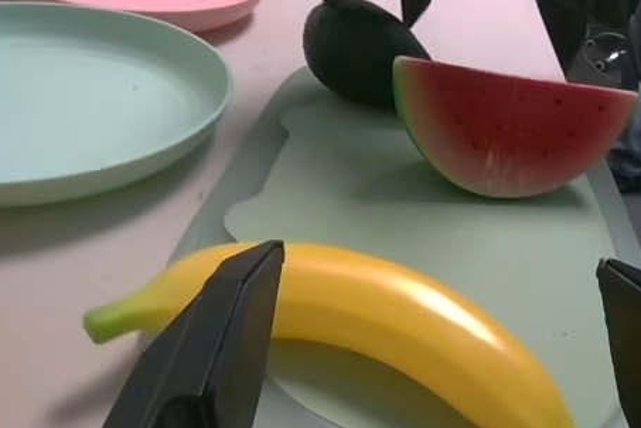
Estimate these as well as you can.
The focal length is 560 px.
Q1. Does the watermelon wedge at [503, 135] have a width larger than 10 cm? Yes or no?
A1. no

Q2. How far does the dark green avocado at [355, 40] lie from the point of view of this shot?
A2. 32.7 cm

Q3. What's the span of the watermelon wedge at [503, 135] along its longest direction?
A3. 11.3 cm

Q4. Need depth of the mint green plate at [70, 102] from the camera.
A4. 29.7 cm

